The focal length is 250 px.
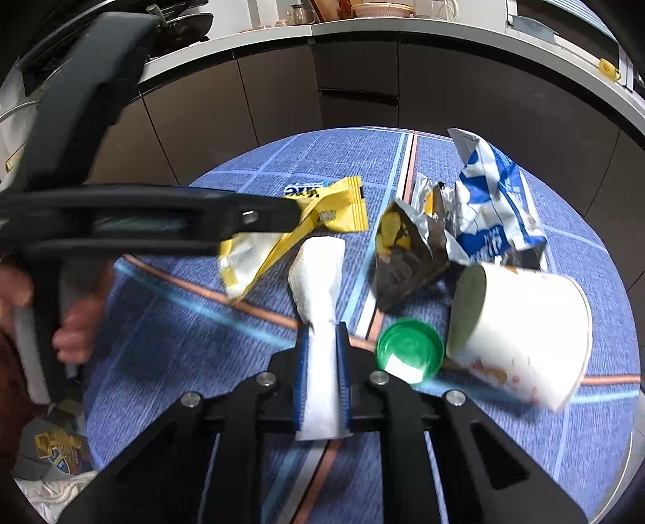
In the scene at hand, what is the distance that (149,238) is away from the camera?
6.0 centimetres

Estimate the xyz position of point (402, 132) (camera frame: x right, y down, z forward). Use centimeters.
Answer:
(11.3, -19.7, 30.8)

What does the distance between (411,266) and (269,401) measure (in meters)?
0.094

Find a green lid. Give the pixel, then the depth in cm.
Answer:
(407, 347), 12.7 cm

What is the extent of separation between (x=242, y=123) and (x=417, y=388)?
2.718 feet

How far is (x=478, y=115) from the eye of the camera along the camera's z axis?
19.21 inches

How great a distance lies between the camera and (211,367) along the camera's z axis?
0.131m

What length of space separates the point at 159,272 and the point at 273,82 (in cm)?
78.4

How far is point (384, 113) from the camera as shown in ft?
2.305

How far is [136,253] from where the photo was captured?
6.0 centimetres

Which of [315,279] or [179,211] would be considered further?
[315,279]

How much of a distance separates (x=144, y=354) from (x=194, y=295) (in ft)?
0.199

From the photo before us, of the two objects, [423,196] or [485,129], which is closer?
[423,196]

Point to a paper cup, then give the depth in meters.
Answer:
[524,331], 0.076 meters

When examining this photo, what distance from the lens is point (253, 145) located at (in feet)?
2.457

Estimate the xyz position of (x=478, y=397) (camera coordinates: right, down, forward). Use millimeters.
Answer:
(85, 71, 103)

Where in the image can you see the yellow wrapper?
(282, 238)

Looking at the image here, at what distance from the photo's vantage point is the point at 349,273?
0.165 metres

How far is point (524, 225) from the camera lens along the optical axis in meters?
0.097

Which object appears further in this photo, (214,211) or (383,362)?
(383,362)
